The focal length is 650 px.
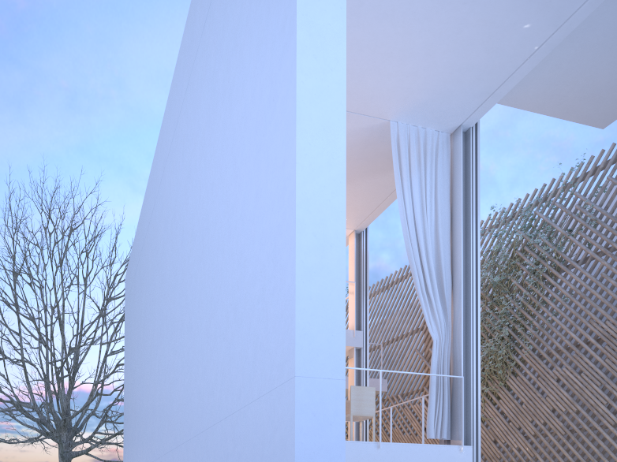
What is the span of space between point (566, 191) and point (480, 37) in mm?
2632

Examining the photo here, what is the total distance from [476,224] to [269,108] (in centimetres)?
264

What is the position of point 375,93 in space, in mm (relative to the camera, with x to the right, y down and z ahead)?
(443, -848, 5099)

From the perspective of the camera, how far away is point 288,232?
2.54m

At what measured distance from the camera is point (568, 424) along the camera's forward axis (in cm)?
597

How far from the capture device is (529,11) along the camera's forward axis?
14.6 ft

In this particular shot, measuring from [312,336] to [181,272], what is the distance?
273 centimetres

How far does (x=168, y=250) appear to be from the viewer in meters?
5.62

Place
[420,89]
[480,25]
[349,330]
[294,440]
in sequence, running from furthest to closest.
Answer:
[349,330] → [420,89] → [480,25] → [294,440]

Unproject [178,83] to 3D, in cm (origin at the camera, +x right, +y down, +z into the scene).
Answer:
(-98, -102, 565)

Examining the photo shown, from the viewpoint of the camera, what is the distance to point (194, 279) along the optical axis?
434 cm

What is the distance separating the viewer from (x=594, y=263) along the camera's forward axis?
6.30m

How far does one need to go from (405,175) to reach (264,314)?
2776mm

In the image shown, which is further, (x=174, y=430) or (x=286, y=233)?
(x=174, y=430)

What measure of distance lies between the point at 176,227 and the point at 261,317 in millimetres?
2670

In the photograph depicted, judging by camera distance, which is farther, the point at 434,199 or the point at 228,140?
the point at 434,199

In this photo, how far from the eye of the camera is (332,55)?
2.77 metres

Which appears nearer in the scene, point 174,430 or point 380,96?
point 174,430

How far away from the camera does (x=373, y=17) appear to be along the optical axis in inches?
177

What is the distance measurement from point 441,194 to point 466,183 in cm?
20

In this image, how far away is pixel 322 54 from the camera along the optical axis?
9.04 feet

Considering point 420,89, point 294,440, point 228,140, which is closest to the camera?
point 294,440

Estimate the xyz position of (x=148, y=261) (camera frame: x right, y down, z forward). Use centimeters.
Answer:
(-163, 29, 700)
